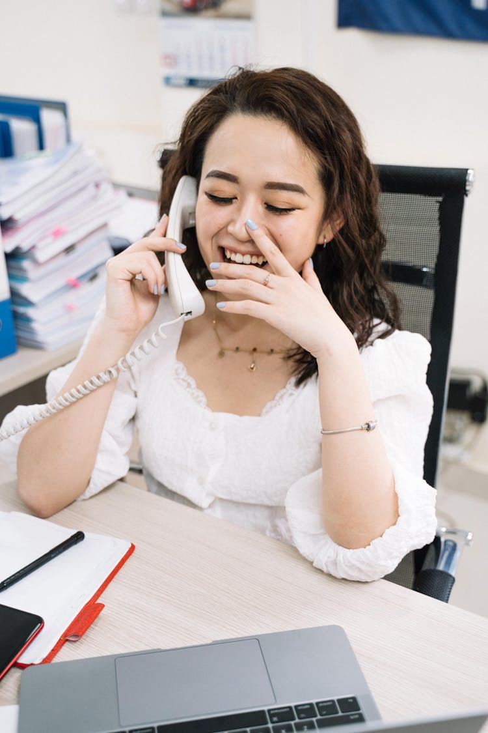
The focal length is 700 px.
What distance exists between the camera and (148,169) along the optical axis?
9.48 feet

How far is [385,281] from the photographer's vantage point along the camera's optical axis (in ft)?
3.95

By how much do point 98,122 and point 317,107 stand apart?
2269 millimetres

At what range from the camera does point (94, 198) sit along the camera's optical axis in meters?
1.60

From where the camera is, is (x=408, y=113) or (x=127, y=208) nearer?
(x=127, y=208)

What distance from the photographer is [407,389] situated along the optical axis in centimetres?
105

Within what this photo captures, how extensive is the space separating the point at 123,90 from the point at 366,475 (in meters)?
2.55

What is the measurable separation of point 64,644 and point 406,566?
0.69 metres

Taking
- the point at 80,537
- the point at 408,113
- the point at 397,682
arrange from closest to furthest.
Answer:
1. the point at 397,682
2. the point at 80,537
3. the point at 408,113

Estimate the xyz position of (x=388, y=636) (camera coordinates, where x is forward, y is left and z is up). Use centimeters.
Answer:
(81, -17, -31)

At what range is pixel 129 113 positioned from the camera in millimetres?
3027

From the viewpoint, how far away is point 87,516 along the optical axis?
1026mm

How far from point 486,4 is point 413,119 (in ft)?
1.20

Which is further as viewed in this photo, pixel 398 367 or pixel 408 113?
pixel 408 113

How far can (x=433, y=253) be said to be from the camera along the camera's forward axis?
118 cm

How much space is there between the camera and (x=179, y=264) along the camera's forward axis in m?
1.14

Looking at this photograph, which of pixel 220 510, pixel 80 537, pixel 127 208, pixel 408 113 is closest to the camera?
pixel 80 537

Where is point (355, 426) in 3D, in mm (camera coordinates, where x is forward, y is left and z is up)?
(934, -149, -80)

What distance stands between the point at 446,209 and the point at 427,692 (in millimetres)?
741

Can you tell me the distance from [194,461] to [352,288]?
390 millimetres

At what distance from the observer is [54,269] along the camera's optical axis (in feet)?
5.06

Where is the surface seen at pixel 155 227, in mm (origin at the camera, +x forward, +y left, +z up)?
(1218, 153, 241)

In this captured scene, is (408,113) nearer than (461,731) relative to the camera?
No
